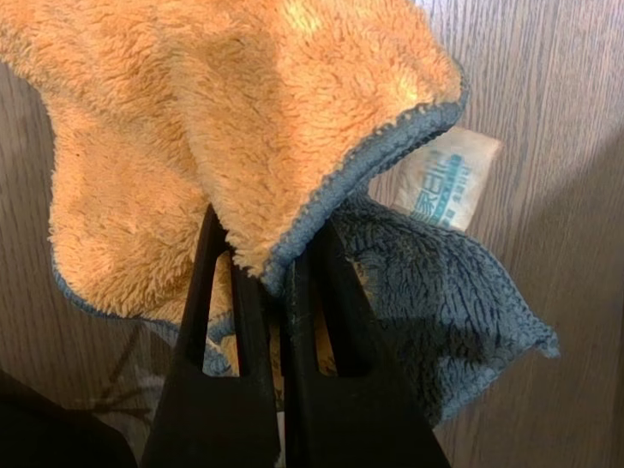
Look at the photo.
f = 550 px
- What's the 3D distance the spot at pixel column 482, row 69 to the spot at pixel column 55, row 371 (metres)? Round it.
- roughly 0.46 metres
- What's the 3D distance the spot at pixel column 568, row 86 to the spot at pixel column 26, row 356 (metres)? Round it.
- roughly 0.53 metres
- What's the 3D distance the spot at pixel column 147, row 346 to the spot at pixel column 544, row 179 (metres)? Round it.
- roughly 0.38 metres
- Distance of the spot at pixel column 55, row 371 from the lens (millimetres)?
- Roughly 501 millimetres.
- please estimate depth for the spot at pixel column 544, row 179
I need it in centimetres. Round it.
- 51 centimetres.
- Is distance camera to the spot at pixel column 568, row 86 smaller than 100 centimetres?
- yep
